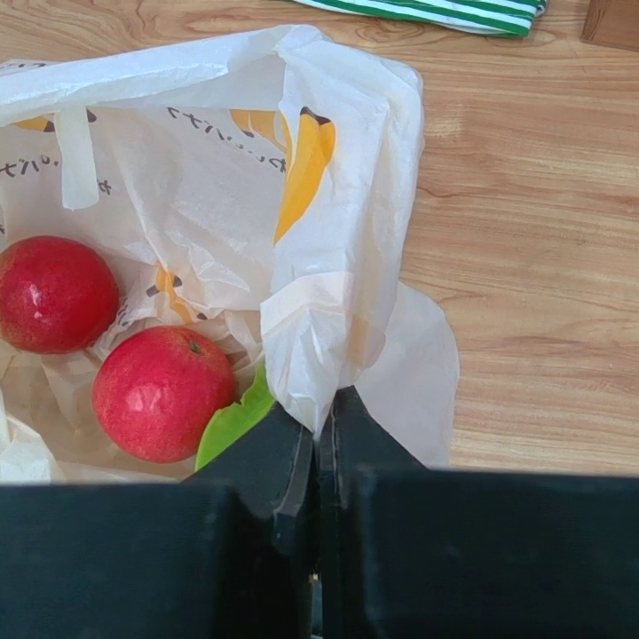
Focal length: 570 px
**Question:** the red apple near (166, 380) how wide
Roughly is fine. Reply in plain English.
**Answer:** The red apple near (166, 380): about 7 cm.

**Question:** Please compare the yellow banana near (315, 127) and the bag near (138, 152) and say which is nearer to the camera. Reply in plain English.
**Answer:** Looks like the yellow banana.

